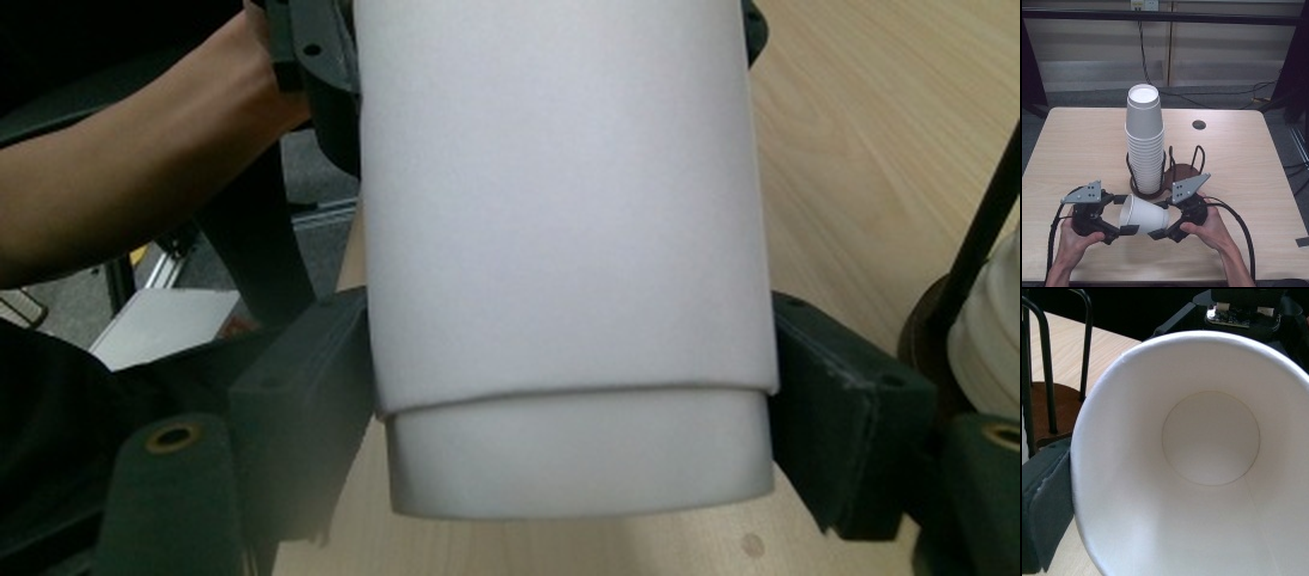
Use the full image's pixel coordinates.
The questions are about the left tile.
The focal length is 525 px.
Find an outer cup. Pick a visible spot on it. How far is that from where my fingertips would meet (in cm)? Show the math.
Where the fingertips would meet: at (550, 317), depth ≈ 11.2 cm
Outer cup: at (559, 195), depth ≈ 7.1 cm
Forward = object depth − fingertip depth = 7.1 − 11.2 = -4.1 cm
Right of the fingertips ≈ -0.2 cm
Down from the fingertips ≈ -1.9 cm
Distance = √(forward² + right² + down²) = √((-4.1)² + (-0.2)² + (-1.9)²) = 4.5 cm
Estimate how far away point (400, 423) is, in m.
0.080
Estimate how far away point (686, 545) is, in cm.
15.6
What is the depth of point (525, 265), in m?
0.070
